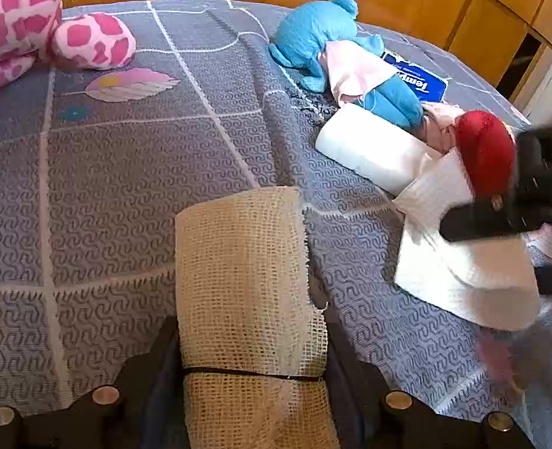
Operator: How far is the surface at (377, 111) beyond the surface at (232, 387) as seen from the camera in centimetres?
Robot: 17.1
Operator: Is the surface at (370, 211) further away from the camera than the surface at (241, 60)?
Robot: no
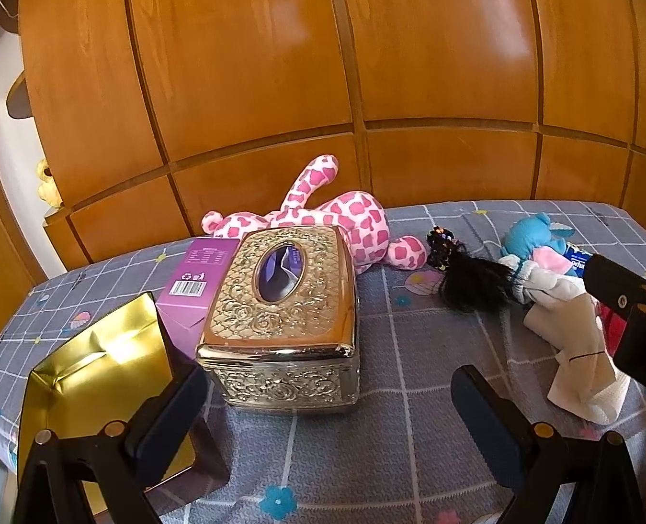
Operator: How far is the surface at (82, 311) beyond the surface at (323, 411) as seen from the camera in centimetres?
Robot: 22.0
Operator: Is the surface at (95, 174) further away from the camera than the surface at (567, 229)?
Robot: yes
